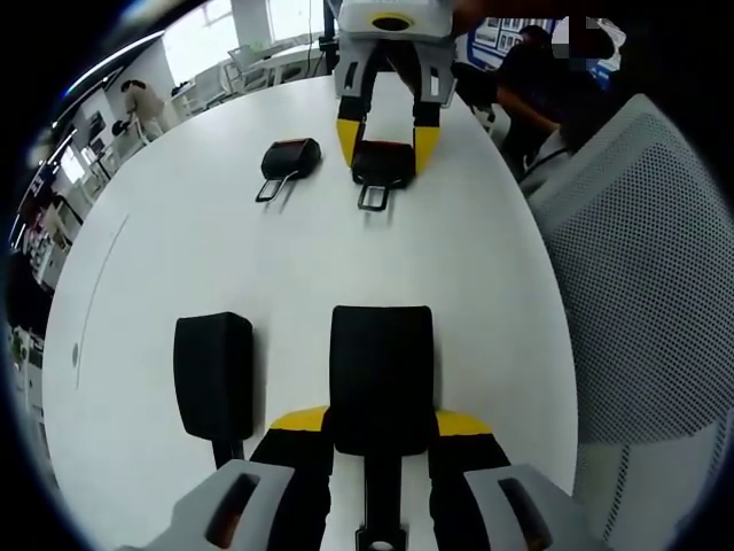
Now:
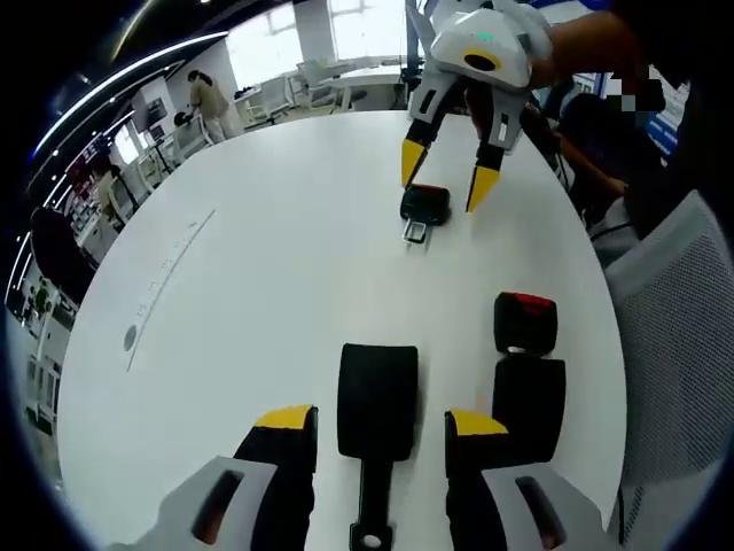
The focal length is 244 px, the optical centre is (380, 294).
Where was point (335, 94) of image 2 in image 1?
[267, 75]
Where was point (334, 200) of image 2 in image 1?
[213, 180]
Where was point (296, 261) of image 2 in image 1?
[174, 248]
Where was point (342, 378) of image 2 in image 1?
[178, 353]
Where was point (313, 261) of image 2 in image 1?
[186, 244]
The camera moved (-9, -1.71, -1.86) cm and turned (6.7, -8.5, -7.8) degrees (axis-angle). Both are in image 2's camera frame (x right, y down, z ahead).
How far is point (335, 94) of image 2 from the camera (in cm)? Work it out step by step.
Match in image 1: (267, 75)
Lens distortion: too large to triangulate
Depth by eye ≈ 154.1 cm
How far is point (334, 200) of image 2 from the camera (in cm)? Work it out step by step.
Match in image 1: (213, 180)
Lens distortion: too large to triangulate
Depth by eye ≈ 28.2 cm
